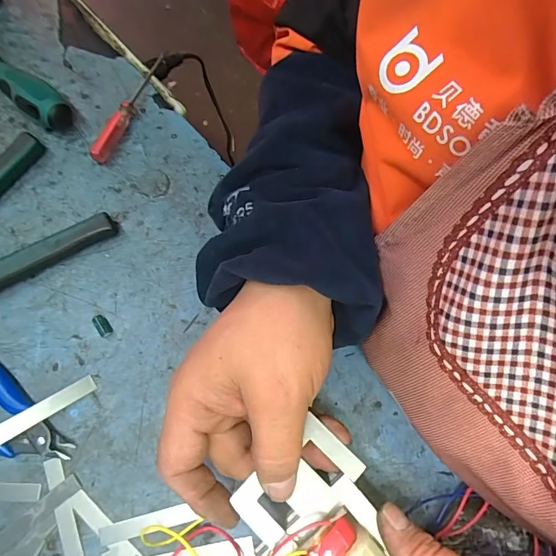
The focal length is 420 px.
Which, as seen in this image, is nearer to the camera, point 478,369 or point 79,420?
point 478,369

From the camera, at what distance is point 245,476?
0.230 meters

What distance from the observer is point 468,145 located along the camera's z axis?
0.556 feet

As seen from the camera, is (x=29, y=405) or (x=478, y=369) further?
(x=29, y=405)

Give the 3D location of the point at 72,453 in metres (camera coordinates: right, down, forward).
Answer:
(-0.137, 0.117, 0.273)

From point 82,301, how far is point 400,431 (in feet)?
0.814

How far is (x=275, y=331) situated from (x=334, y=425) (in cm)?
7.8

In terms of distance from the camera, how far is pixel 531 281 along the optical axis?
172 mm

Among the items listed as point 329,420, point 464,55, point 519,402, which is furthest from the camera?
point 329,420

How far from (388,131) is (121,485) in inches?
10.54

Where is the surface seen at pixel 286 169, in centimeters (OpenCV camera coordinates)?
(0.5, -6.4, 24.6)

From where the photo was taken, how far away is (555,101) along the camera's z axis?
142 millimetres

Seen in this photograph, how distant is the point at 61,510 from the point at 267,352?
0.186 meters

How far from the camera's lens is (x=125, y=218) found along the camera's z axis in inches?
12.97

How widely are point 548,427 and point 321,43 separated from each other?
0.267 meters

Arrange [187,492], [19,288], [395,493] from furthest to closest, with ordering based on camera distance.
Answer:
1. [19,288]
2. [395,493]
3. [187,492]

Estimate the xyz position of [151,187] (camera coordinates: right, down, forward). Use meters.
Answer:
(-0.103, -0.074, 0.339)

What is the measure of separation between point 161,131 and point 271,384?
9.96 inches

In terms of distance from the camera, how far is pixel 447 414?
0.213m

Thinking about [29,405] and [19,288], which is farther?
[19,288]

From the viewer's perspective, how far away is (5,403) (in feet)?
0.893

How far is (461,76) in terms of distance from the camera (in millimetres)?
168

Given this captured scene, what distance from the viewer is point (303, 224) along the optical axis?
0.215 m
